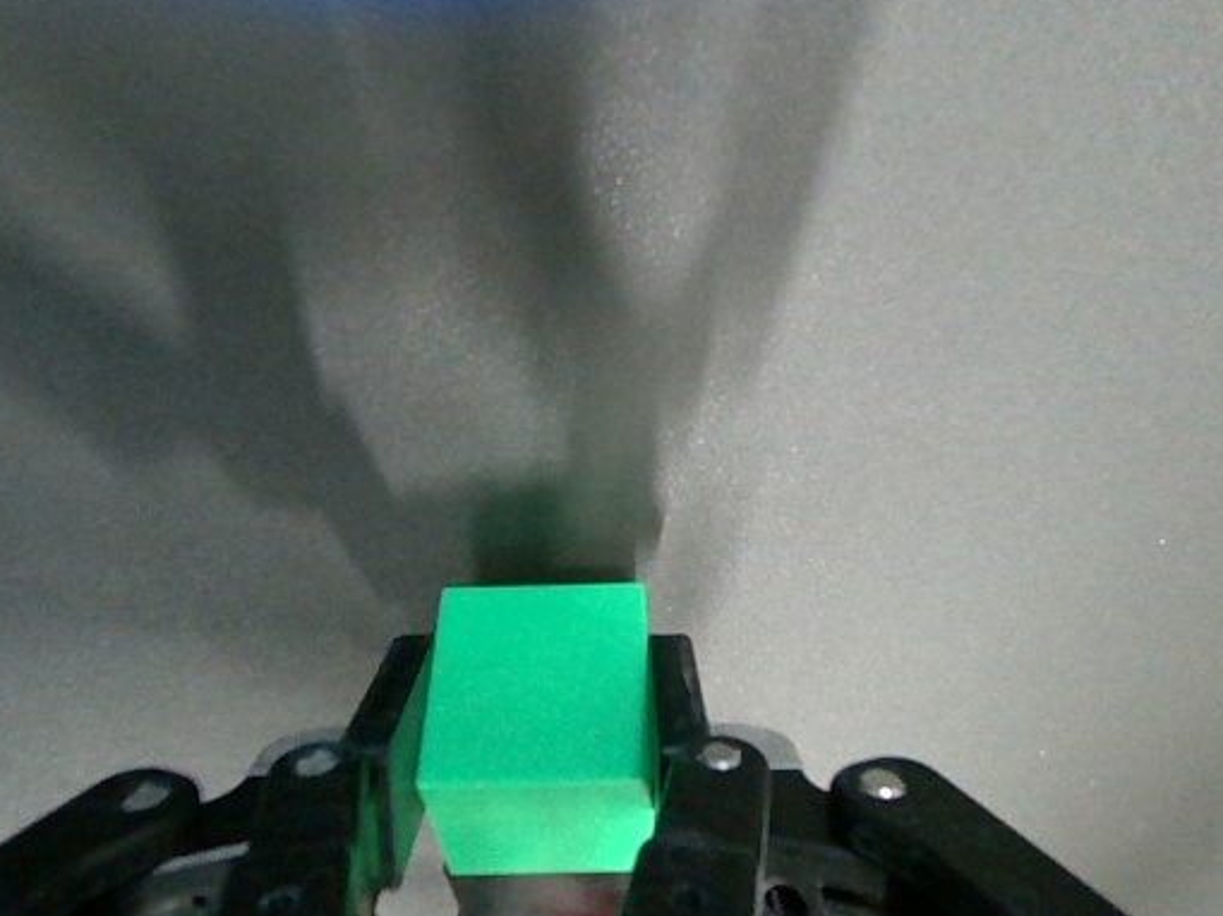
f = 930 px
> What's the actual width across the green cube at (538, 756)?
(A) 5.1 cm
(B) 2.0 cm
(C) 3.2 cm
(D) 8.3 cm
(C) 3.2 cm
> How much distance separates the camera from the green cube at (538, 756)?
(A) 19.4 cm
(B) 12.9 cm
(B) 12.9 cm
